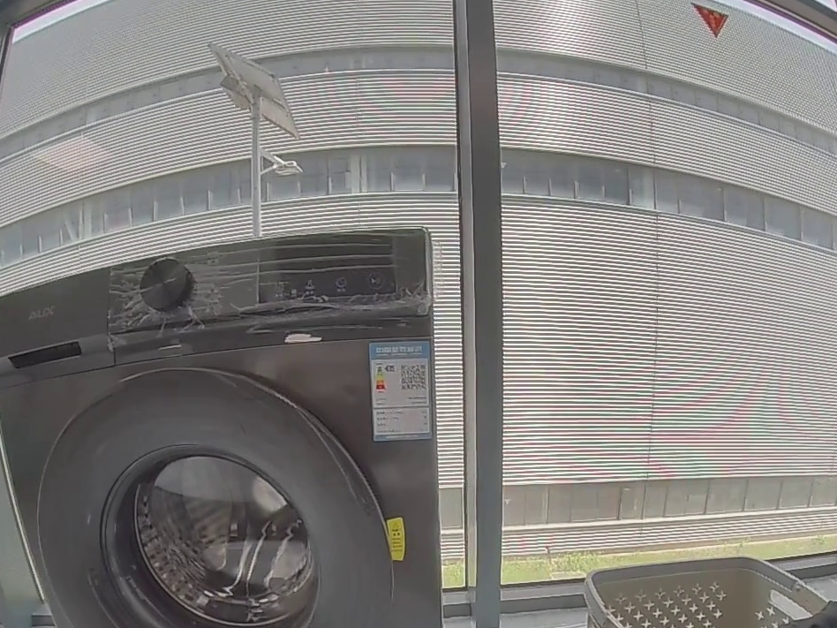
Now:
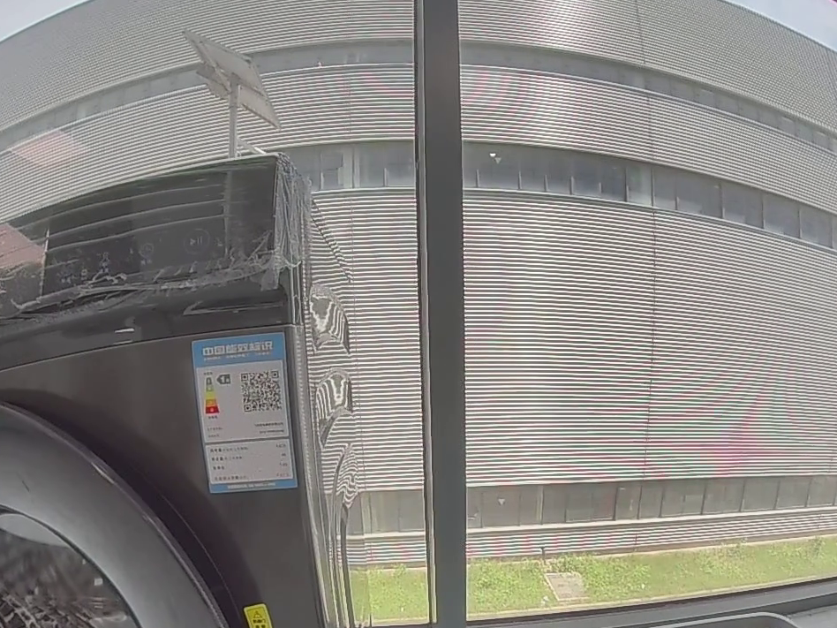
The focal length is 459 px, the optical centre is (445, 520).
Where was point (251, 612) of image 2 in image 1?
[392, 523]
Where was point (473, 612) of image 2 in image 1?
[506, 579]
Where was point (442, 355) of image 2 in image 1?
[486, 358]
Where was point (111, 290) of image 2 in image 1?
[316, 305]
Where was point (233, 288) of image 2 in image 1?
[400, 312]
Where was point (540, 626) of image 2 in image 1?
[563, 588]
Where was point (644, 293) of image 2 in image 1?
[646, 307]
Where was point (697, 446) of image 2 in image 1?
[691, 435]
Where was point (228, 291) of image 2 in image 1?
[396, 314]
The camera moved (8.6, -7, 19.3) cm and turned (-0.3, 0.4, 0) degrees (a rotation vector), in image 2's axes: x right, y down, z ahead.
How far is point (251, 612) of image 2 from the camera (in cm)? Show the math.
Match in image 1: (392, 523)
Lens distortion: too large to triangulate
Depth by eye ≈ 34.8 cm
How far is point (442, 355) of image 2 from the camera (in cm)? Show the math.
Match in image 1: (486, 358)
Lens distortion: small
Corrected for the turn = (486, 358) rotated by (0.3, -0.4, 0) degrees = (483, 355)
Shift in x = 483 − 442 = 41 px
Pixels from centre = 483 − 445 = 38 px
Depth = (focal length × move right − pixels from centre × move ahead) ÷ shift = (459 × 8.6 − 38 × 19.3) ÷ 41 = (3947.4 − 733.4) ÷ 41 = 3214 ÷ 41 = 78.4 cm
